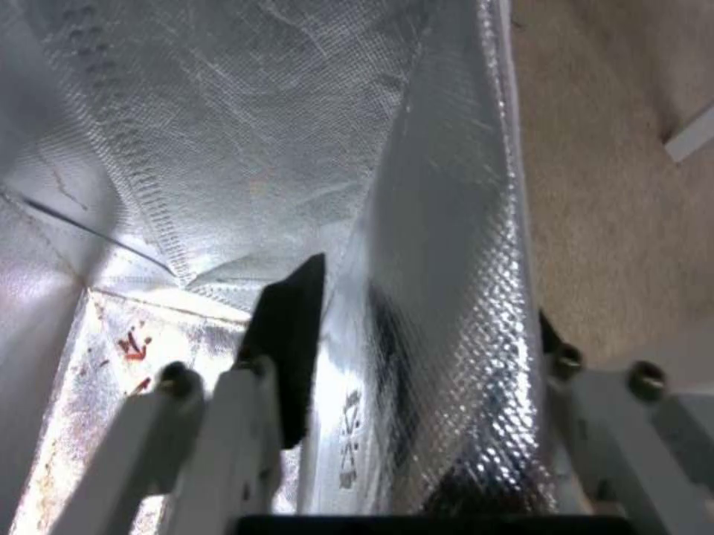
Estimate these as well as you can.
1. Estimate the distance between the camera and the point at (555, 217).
The image puts the point at (555, 217) at a depth of 42.3cm.
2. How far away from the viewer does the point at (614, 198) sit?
From the viewpoint of this photo, the point at (614, 198) is 46.2cm away.
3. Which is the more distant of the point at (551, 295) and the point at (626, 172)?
Ranking the point at (551, 295) and the point at (626, 172) by depth, the farther comes out as the point at (626, 172).
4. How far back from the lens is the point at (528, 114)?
Measured from the camera, the point at (528, 114) is 48.1cm away.
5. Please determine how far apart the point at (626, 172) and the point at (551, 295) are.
From the point at (626, 172) to the point at (551, 295) it is 23.0cm.
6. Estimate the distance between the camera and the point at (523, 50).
The point at (523, 50) has a depth from the camera of 52.9cm.
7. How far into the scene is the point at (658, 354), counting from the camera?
From the lens, the point at (658, 354) is about 39.0cm away.
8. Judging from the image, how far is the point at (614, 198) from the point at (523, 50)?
In the real scene, the point at (614, 198) and the point at (523, 50) are separated by 20.7cm, point to point.
